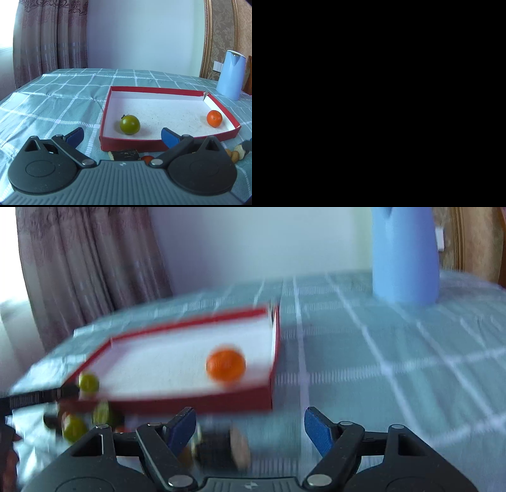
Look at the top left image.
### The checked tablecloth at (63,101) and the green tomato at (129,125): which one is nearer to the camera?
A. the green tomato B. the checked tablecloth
A.

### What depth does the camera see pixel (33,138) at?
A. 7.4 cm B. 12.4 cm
A.

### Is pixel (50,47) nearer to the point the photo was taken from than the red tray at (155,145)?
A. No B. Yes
A.

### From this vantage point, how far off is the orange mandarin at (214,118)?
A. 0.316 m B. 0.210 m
B.

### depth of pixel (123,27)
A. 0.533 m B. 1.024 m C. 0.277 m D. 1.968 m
B.

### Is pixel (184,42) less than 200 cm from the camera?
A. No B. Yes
B.

